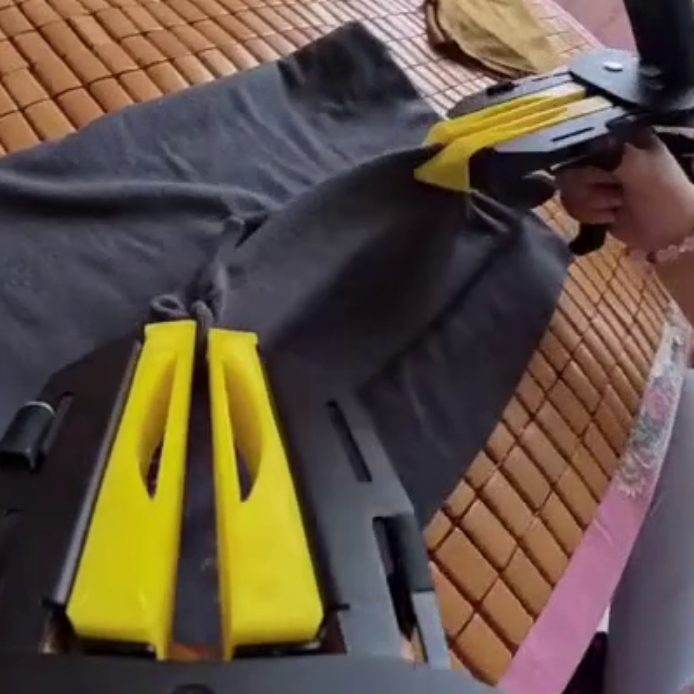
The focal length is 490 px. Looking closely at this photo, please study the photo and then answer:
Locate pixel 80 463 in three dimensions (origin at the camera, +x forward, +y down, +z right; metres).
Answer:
(0.073, 0.021, -0.044)

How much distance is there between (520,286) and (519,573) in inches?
7.39

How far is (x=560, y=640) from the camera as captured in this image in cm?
25.6

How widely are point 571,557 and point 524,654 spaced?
0.07m

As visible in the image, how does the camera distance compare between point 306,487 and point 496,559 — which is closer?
point 306,487

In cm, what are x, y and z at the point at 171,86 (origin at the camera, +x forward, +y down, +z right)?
(29.4, -18.3, -11.4)

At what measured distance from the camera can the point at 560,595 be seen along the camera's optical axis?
0.27 m

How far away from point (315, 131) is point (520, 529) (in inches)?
11.23

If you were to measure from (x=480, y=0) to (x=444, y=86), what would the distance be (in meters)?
0.27

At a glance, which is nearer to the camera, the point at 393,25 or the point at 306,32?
the point at 306,32

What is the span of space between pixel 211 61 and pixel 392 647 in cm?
38.1

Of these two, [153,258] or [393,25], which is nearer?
[153,258]

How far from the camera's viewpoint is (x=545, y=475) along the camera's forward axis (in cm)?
29.3

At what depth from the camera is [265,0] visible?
392mm

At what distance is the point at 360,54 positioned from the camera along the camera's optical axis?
1.148 ft

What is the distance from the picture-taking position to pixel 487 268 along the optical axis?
334 millimetres

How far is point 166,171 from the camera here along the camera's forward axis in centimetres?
25.6

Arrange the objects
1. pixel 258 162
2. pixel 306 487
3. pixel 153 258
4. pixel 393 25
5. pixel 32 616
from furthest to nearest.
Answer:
pixel 393 25, pixel 258 162, pixel 153 258, pixel 306 487, pixel 32 616

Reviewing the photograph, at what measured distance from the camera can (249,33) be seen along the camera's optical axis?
1.173ft

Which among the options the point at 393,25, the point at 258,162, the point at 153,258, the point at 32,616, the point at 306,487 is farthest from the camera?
the point at 393,25

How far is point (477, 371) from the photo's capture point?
29.3 cm

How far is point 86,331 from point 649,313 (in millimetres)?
488

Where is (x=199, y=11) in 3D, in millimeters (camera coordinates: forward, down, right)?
(346, -289, -111)
